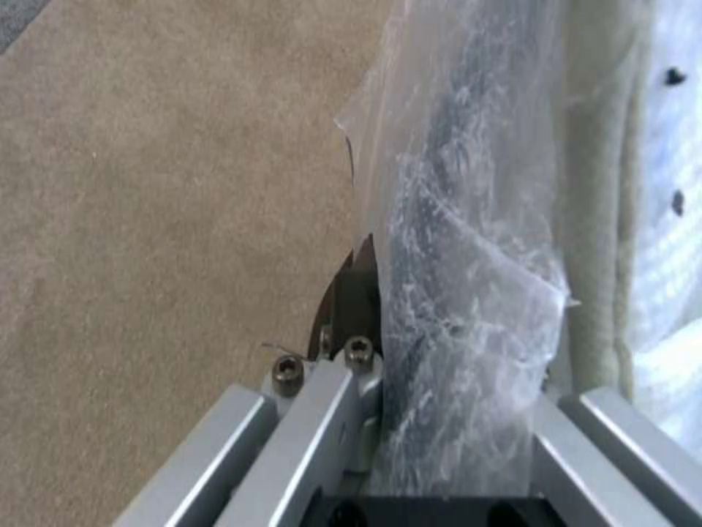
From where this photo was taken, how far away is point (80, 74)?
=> 47.0 centimeters.
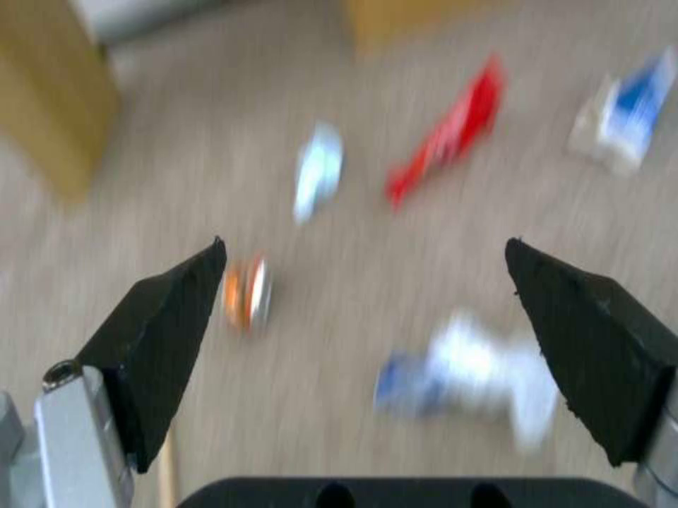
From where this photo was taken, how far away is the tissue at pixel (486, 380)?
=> 35.6 centimeters.
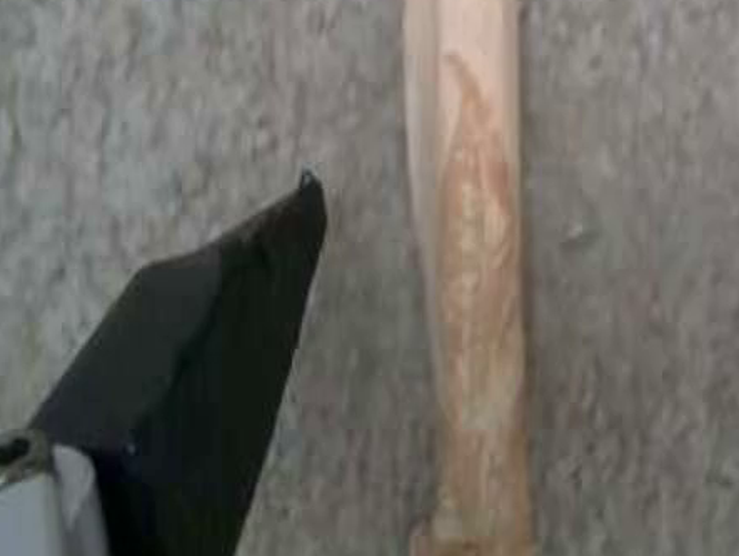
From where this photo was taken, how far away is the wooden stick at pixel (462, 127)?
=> 11.7 centimeters.
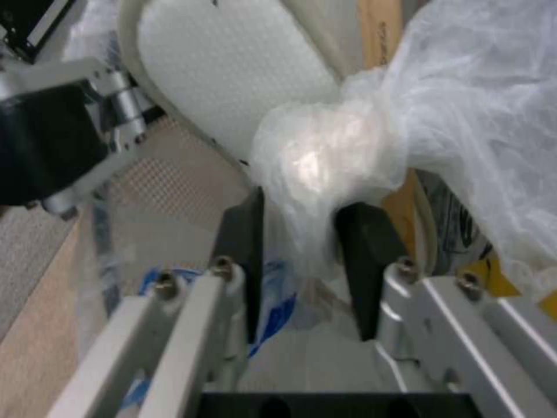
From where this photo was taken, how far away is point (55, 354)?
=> 57.3 centimeters.
